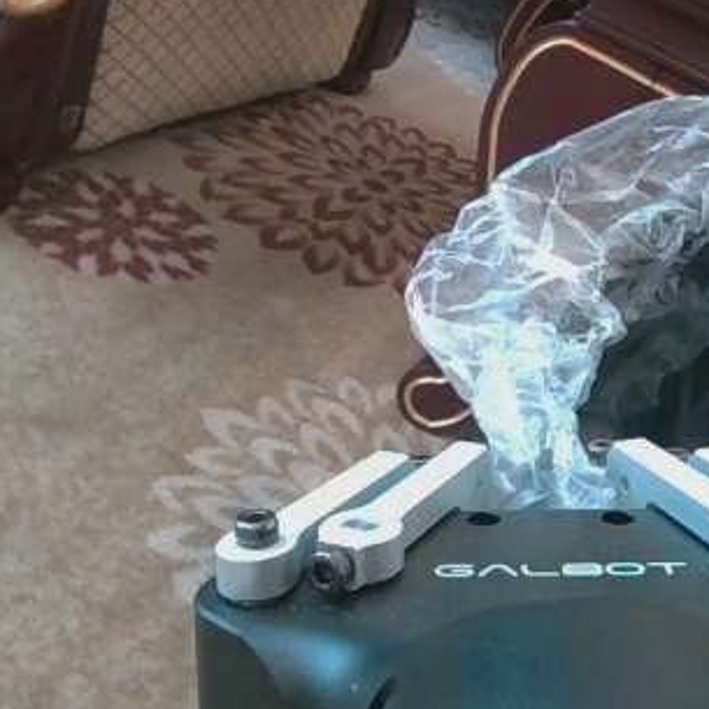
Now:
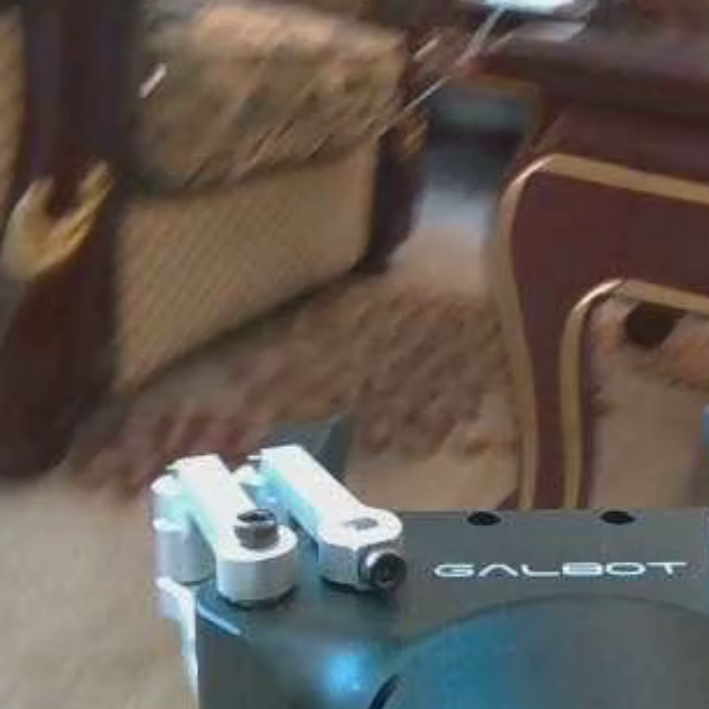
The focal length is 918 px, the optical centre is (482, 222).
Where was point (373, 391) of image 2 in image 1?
[326, 211]
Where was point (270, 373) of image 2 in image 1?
[229, 168]
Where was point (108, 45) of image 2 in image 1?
out of view
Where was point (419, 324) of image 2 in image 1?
[383, 154]
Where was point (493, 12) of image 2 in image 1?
out of view
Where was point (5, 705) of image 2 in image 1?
out of view
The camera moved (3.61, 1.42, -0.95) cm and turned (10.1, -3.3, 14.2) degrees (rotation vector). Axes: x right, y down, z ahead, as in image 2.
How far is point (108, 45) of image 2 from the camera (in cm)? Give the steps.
Match in image 1: out of view, so can't triangulate
Depth ~ 86.9 cm
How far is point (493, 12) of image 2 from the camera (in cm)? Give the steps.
Match in image 1: out of view, so can't triangulate
Depth ~ 212.5 cm
